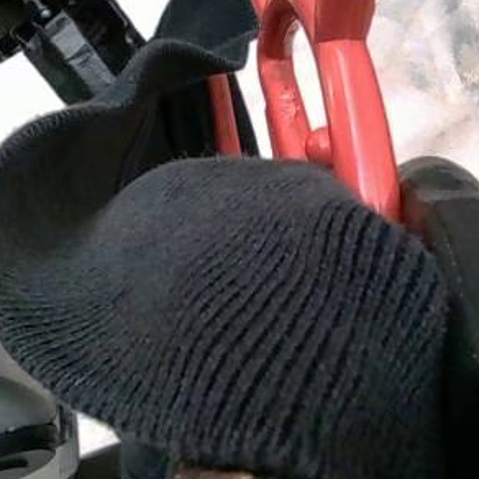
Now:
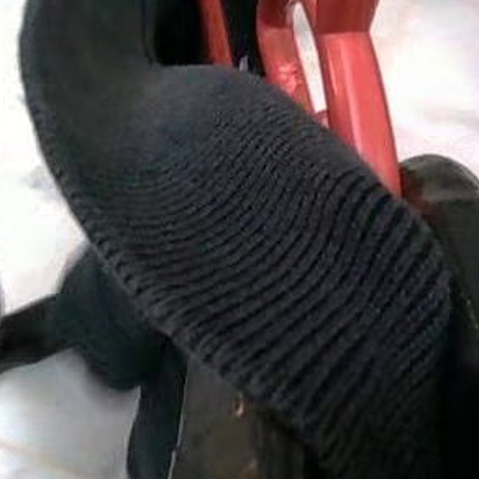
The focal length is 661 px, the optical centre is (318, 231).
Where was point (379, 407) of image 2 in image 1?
on the gripper
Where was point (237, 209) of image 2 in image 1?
moved
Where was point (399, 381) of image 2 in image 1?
on the gripper
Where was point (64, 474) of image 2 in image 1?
out of view
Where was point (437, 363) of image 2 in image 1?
on the gripper
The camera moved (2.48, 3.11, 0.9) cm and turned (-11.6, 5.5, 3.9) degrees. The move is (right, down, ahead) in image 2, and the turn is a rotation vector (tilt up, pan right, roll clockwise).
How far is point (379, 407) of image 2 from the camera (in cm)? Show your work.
Same point in image 1: it moves with the camera, so can't triangulate
Depth by eye ≈ 5.8 cm
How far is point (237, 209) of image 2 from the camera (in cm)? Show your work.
Same point in image 1: it moved, so can't triangulate
Depth by eye ≈ 6.5 cm
